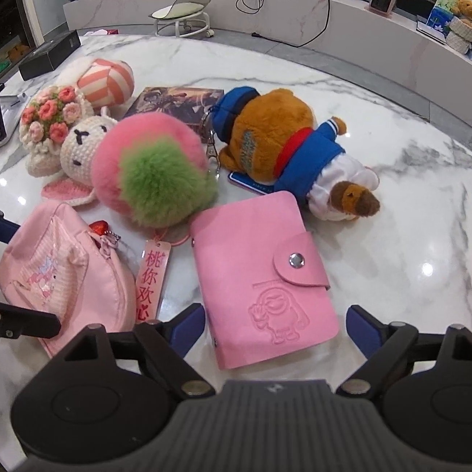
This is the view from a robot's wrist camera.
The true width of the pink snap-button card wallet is 0.077 m.
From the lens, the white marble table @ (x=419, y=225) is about 0.216 m away.
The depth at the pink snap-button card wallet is 0.161 m.
